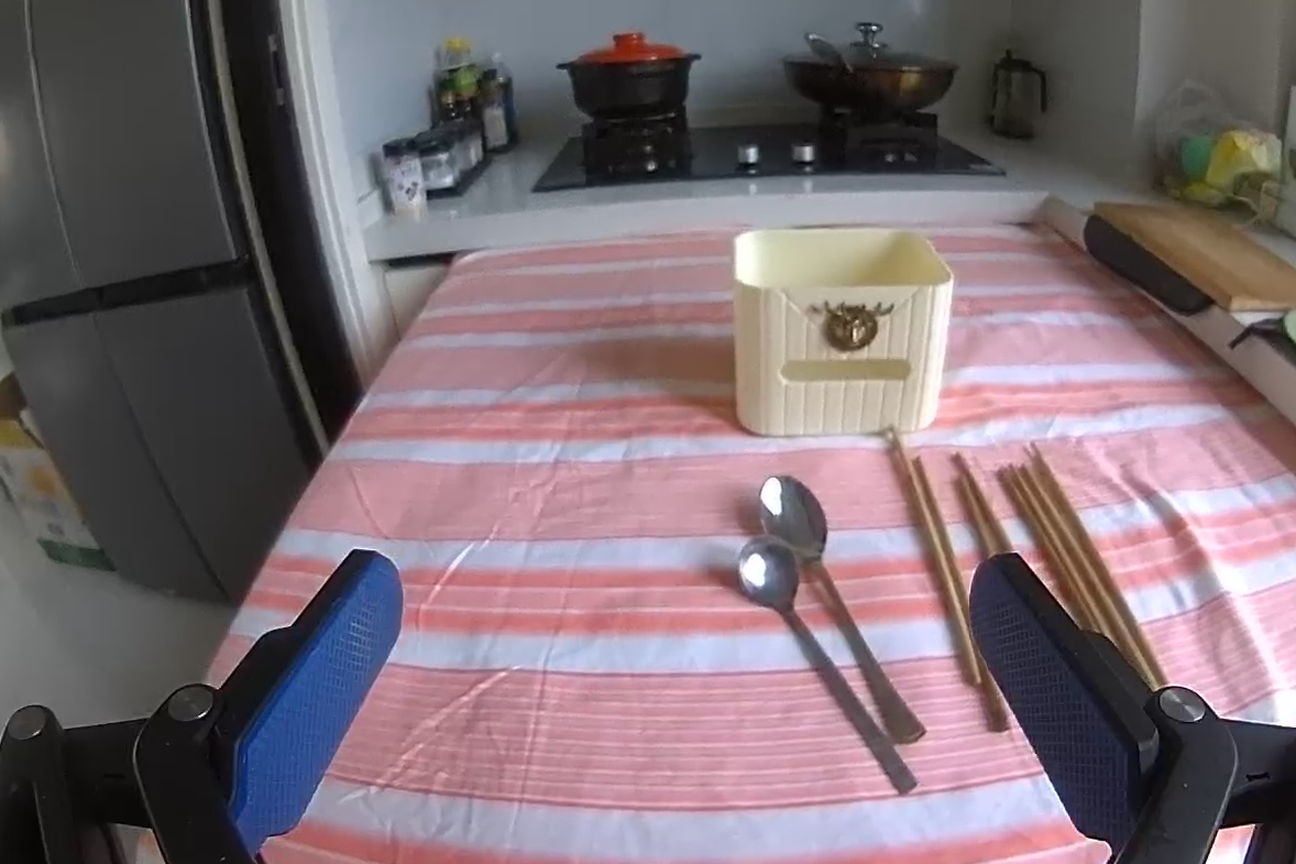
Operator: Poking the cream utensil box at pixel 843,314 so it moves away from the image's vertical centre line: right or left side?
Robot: left
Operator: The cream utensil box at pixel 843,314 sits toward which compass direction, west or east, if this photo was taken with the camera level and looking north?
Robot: east
